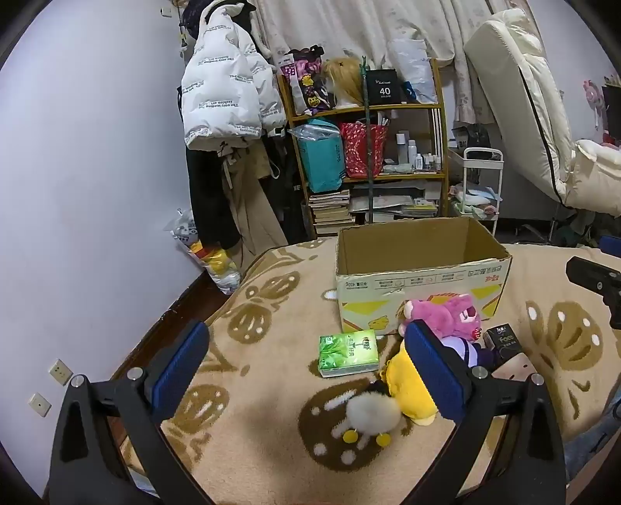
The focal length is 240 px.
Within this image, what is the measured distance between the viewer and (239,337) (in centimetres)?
38.6

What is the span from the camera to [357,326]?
0.315 metres

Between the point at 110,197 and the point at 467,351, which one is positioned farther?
the point at 110,197

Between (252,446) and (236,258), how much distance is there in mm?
995

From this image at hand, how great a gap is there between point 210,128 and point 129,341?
3.154 ft

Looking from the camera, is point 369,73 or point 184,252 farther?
point 184,252

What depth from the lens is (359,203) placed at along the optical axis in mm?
1112

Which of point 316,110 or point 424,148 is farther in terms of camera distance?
point 424,148

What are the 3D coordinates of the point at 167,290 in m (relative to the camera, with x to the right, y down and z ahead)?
(-0.701, 0.187, 1.045)

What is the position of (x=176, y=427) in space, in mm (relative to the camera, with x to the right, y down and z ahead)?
(-186, 248, 234)

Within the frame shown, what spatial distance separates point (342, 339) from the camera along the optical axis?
0.295 metres

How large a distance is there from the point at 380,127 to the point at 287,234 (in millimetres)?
702

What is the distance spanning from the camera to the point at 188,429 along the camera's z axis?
234mm

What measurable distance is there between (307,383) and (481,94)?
136.7 centimetres

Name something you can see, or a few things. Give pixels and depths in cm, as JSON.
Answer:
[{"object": "white jacket", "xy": [225, 93], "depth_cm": 64.1}, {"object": "open cardboard box", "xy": [422, 280], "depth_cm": 26.2}, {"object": "cluttered shelf", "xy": [365, 147], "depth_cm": 94.1}, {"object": "beige patterned blanket", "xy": [271, 368], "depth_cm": 31.5}, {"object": "green tissue pack", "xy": [348, 352], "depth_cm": 27.4}, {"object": "yellow plush", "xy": [408, 384], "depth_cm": 20.5}]

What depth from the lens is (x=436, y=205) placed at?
103.8cm

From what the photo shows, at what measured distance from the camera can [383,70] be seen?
2.486 feet

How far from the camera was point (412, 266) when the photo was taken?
41.1cm
